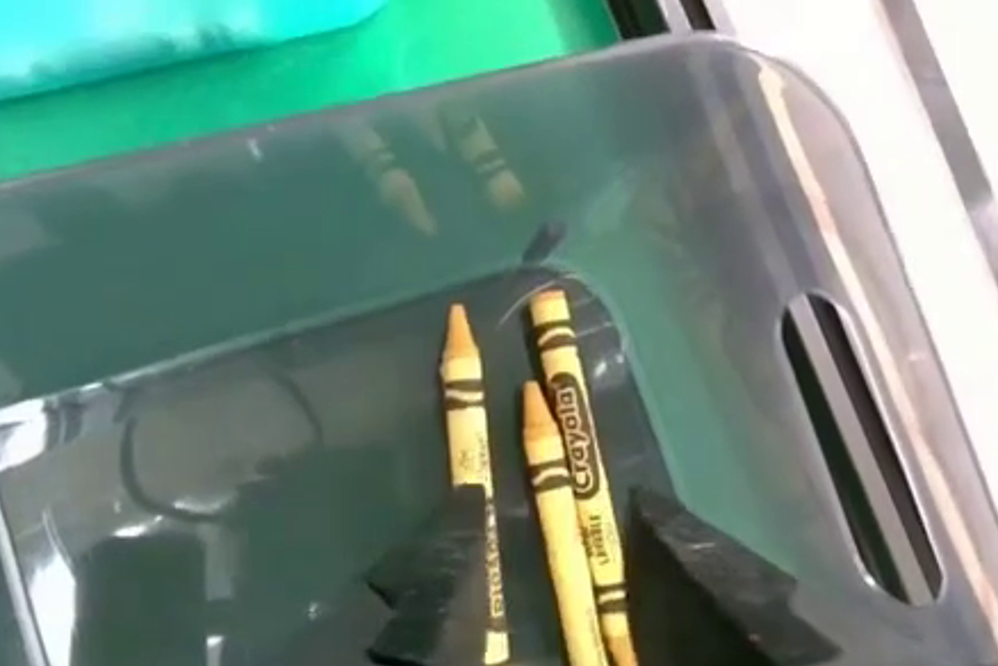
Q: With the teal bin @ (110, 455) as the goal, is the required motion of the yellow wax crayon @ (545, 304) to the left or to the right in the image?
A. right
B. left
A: B
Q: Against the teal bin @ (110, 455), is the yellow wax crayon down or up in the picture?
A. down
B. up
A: B
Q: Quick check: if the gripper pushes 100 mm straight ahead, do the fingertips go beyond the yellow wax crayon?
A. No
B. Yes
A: B
